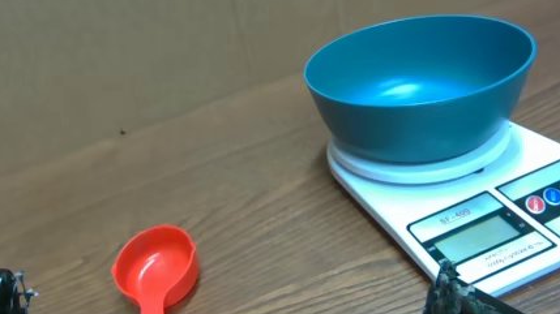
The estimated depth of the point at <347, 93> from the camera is 416 mm.
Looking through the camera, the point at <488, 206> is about 310 mm away.
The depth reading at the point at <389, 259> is 313 mm.
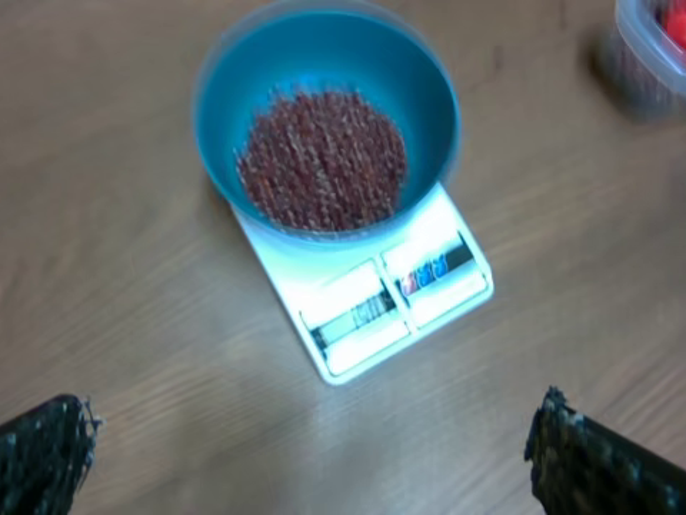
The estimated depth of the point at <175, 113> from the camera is 394 mm.
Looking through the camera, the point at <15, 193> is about 361 mm away.
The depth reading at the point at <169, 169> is 380 mm.
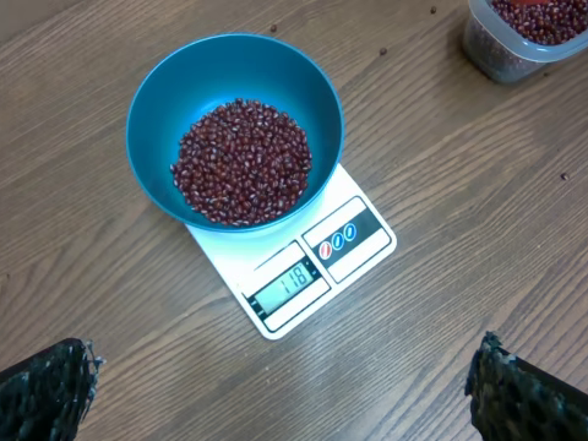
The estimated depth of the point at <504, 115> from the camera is 428 mm.
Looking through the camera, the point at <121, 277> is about 370 mm away.
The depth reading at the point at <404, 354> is 361 mm.
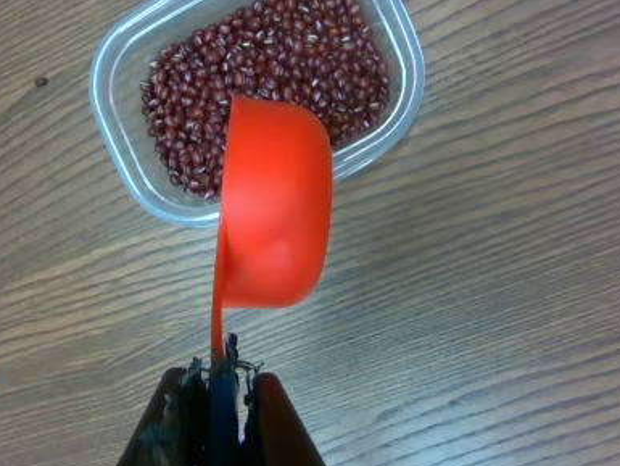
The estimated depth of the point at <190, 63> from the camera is 284 mm.
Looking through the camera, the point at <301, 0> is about 276 mm away.
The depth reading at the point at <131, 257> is 342 mm.
